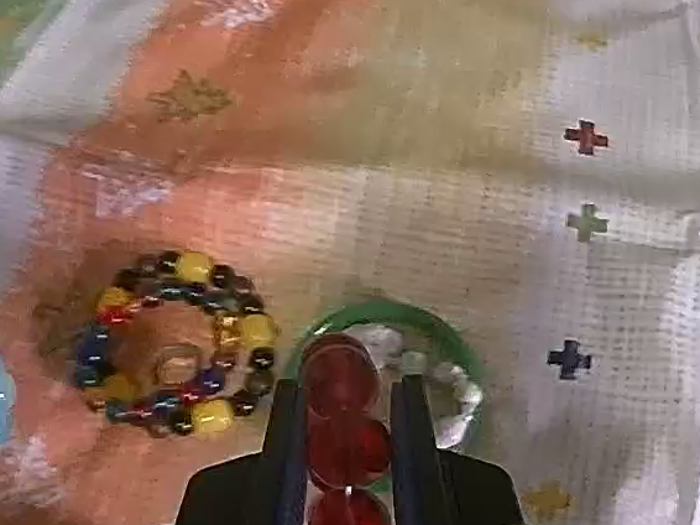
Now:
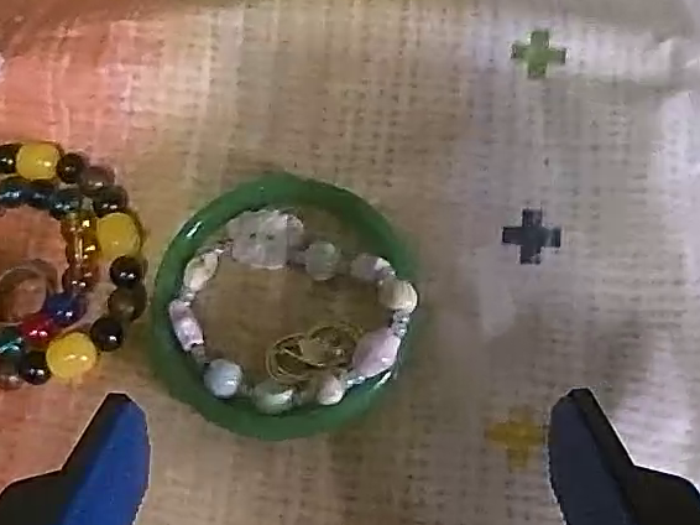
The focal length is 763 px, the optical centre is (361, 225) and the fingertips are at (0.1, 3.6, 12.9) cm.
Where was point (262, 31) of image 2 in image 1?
[379, 188]
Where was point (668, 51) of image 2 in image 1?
[686, 224]
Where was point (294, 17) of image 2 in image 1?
[404, 179]
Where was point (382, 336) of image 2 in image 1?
[453, 420]
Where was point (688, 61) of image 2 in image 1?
out of view
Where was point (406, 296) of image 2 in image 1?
[474, 393]
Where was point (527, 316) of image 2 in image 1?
[561, 418]
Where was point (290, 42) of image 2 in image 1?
[399, 199]
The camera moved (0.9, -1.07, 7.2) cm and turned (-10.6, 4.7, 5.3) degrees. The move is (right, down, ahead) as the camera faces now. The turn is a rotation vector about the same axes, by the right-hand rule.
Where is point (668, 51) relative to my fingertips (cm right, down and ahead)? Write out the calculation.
Match in image 1: (686, 224)
Lens distortion: too large to triangulate
Depth by eye: about 21.9 cm
Right of the camera: about 9.5 cm
Down from the camera: about -5.4 cm
From the fingertips = (right, down, depth) - fingertips = (9.5, -5.4, 21.9) - (0.1, 3.6, 12.9) = (9.4, -9.0, 9.0) cm
Between the fingers? no
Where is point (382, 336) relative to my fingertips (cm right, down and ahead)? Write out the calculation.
Match in image 1: (453, 420)
Lens distortion: too large to triangulate
Depth by eye: about 18.7 cm
Right of the camera = (x - centre x) * depth / focal length = (382 - 361) * 18.7 / 763 = 0.5 cm
Down from the camera = (y - centre y) * depth / focal length = (336 - 225) * 18.7 / 763 = 2.7 cm
From the fingertips = (right, down, depth) - fingertips = (0.5, 2.7, 18.7) - (0.1, 3.6, 12.9) = (0.4, -0.9, 5.8) cm
Between the fingers? no
